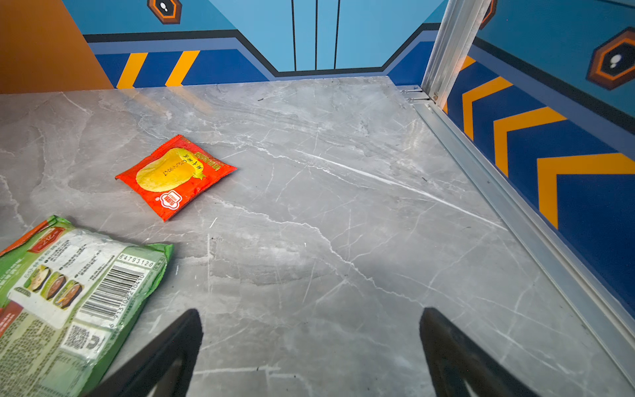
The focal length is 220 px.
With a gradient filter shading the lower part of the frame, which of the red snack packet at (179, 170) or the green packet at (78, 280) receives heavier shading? the green packet
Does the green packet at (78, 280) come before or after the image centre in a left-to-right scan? before
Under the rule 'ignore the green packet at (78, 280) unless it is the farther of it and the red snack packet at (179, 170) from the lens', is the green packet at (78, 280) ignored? yes
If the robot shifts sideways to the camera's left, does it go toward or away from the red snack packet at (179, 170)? toward
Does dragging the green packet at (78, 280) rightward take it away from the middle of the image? no
